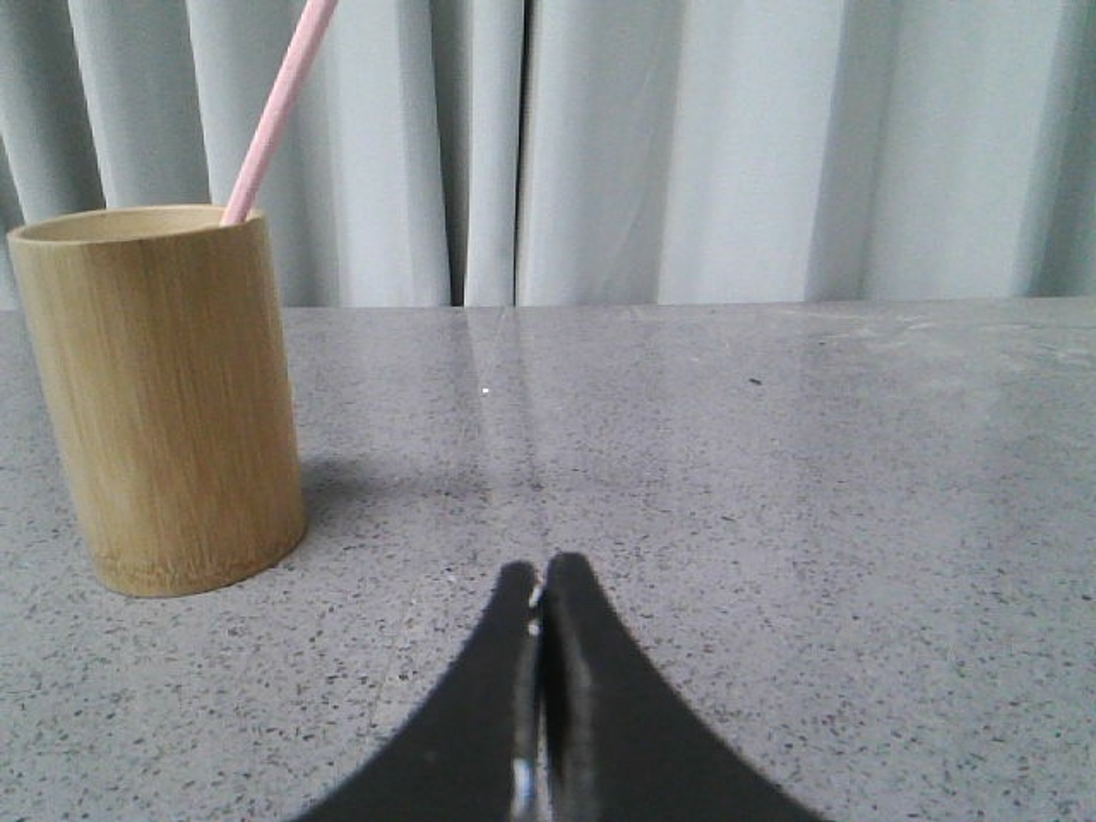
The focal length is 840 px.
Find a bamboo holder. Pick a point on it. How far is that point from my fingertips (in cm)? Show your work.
Where the fingertips would meet: pixel (563, 622), depth ≈ 11.7 cm
Bamboo holder: pixel (149, 303), depth ≈ 26.8 cm
Ahead = object depth - fingertip depth = 26.8 - 11.7 = 15.1 cm
Right of the fingertips ≈ -12.7 cm
Down from the fingertips ≈ -5.9 cm
Distance = sqrt(ahead^2 + right^2 + down^2) = sqrt(15.1^2 + (-12.7)^2 + (-5.9)^2) = 20.6 cm
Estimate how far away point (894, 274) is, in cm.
69.4
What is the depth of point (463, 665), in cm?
8.4
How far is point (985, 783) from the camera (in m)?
0.218
